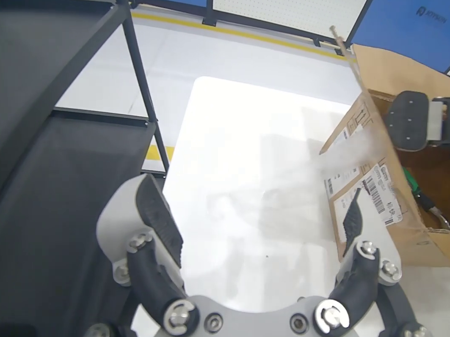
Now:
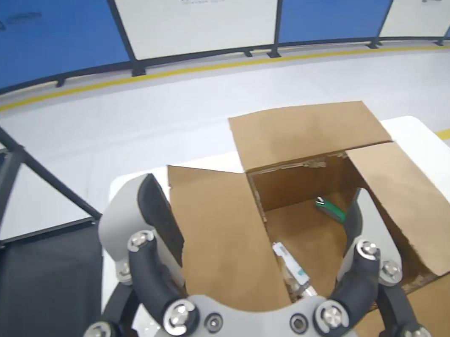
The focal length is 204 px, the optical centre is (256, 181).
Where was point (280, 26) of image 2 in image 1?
[358, 27]
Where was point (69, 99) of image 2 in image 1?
[137, 22]
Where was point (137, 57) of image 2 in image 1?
[214, 7]
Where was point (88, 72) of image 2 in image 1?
[162, 5]
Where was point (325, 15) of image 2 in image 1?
[405, 33]
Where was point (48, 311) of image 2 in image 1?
[79, 184]
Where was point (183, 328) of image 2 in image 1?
on the gripper
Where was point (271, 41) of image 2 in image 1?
[344, 38]
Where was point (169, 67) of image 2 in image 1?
[239, 27]
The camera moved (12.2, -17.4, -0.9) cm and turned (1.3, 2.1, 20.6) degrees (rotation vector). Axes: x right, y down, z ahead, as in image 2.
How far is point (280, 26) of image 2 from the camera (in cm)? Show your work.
Match in image 1: (358, 27)
Lens distortion: too large to triangulate
Depth ≈ 209.5 cm
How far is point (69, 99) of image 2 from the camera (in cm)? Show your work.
Match in image 1: (137, 22)
Lens distortion: too large to triangulate
Depth ≈ 173.2 cm
